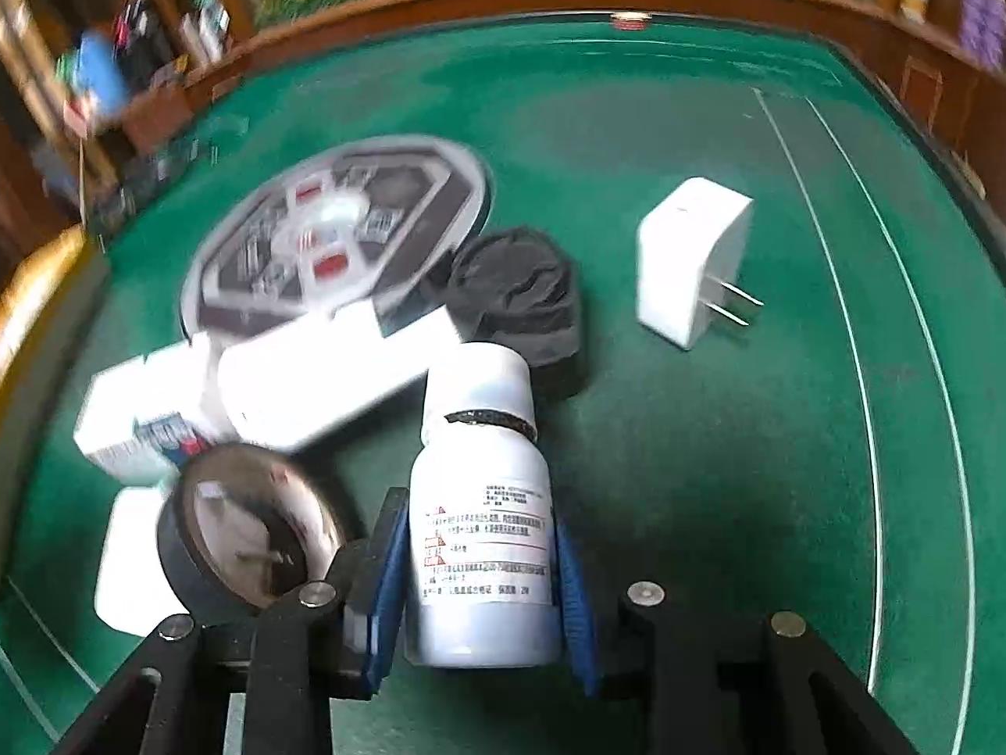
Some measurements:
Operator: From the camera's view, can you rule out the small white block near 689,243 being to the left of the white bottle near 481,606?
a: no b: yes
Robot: b
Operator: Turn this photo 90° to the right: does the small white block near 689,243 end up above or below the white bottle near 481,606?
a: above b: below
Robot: b
